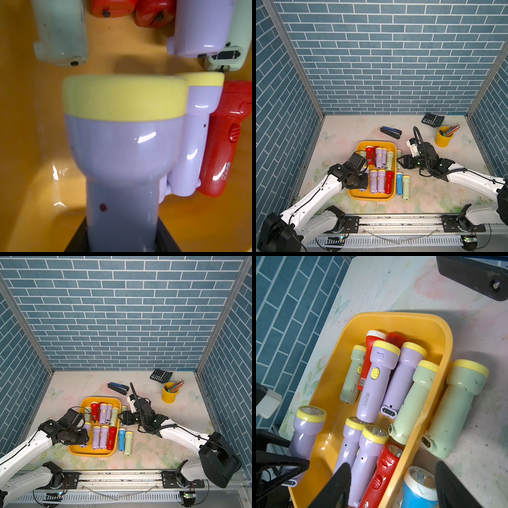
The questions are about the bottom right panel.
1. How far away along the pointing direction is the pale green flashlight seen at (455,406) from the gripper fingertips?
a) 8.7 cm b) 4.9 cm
a
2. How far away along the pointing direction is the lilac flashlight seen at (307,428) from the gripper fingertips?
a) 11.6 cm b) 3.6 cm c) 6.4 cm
a
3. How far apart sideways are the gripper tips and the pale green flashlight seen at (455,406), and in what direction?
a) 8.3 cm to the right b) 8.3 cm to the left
a
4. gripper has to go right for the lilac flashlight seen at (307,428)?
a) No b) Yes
a
